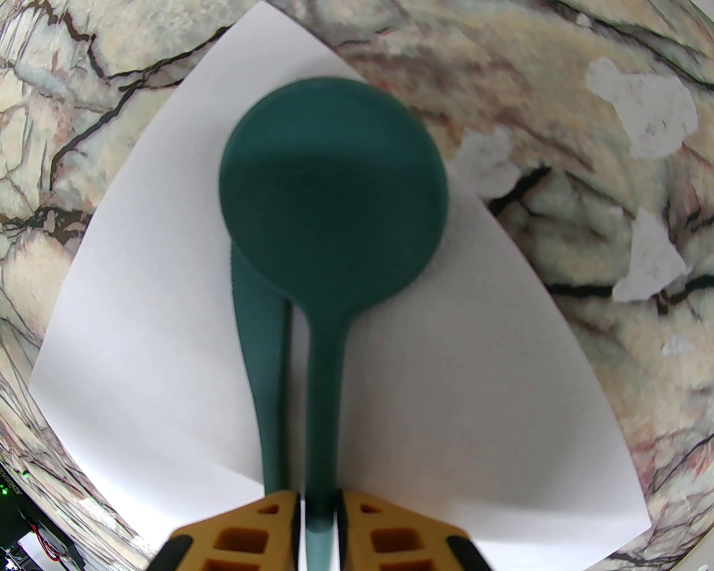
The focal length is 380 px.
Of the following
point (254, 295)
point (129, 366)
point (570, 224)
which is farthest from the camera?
point (129, 366)

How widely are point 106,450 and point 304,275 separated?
0.126 m

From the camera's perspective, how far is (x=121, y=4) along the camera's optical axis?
80 mm

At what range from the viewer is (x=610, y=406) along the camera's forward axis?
0.214 ft

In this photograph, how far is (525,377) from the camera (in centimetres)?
7.1

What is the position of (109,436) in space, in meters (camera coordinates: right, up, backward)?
(-0.085, -0.059, -0.122)

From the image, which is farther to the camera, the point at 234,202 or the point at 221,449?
the point at 221,449

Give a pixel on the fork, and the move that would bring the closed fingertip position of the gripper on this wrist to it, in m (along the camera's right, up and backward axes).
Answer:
[259,362], offset (-0.017, 0.031, 0.002)

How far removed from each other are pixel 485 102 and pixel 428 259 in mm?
34

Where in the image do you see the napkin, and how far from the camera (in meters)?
(473,418), 0.077 meters

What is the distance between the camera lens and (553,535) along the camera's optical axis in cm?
7.6

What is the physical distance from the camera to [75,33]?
0.088 m

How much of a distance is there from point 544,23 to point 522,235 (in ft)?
0.162

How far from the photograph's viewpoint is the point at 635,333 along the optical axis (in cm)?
6.0

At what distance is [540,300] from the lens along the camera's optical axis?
67mm

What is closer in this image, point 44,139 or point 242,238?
point 242,238

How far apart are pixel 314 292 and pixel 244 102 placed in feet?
0.152

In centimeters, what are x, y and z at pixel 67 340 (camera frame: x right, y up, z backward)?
(-9.8, -2.0, -11.7)

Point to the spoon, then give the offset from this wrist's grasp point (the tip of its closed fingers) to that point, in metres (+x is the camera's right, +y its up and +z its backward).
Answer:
(334, 189), offset (0.000, 0.065, 0.029)

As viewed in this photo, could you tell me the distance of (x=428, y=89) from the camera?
0.065 m
